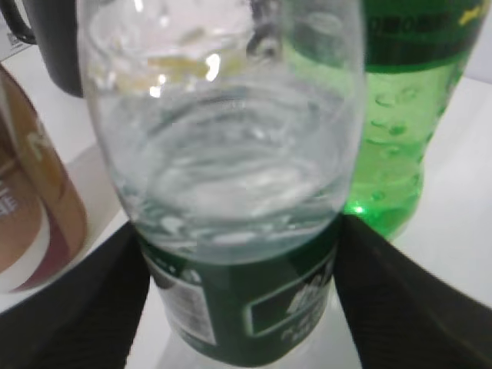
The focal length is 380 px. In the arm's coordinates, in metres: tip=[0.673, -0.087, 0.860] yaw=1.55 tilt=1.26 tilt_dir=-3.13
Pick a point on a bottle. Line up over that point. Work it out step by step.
Bottle: at (420, 40)
Where the gripper would land: (253, 306)
Gap right in the image ≈ 0.051 m
Gap up in the image ≈ 0.020 m
Image right, in the arm's axes = (cos(yaw), sin(yaw)) = (cos(1.55), sin(1.55)) = (0.021, 1.000)
Image up, in the arm's axes = (-sin(yaw), cos(yaw)) = (-1.000, 0.021)
Move = gap right · image right + gap up · image up = 0.051 · (0.021, 1.000) + 0.020 · (-1.000, 0.021) = (-0.019, 0.051) m
Target = tip + move = (0.673, -0.087) + (-0.019, 0.051) = (0.654, -0.036) m
Distance to move = √((-0.019)² + 0.051²) = 0.054 m
Already lined up (within 0.02 m)? 0.054 ≥ 0.02, so no
